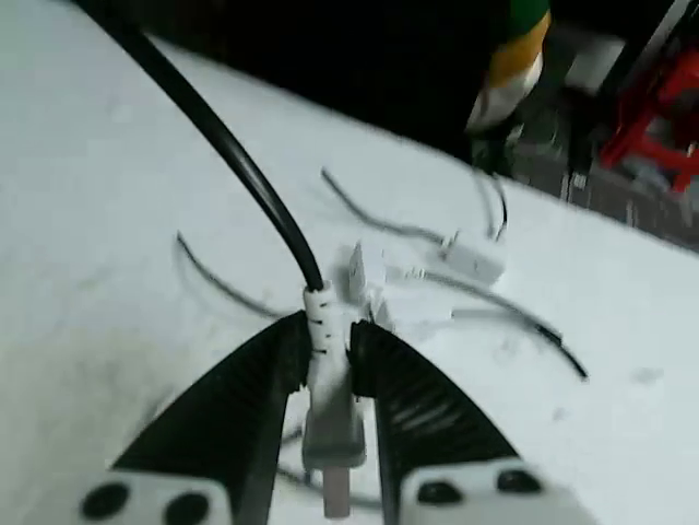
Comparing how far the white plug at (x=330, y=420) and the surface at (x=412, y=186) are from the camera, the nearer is the white plug at (x=330, y=420).
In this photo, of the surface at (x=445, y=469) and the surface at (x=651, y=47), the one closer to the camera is the surface at (x=445, y=469).
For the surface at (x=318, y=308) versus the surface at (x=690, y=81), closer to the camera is the surface at (x=318, y=308).
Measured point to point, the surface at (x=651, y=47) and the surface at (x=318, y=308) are 1818 millimetres apart.
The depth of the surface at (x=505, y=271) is 443 millimetres.
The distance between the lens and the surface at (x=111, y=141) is 492 millimetres.
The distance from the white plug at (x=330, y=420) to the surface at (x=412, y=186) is 395 millimetres.
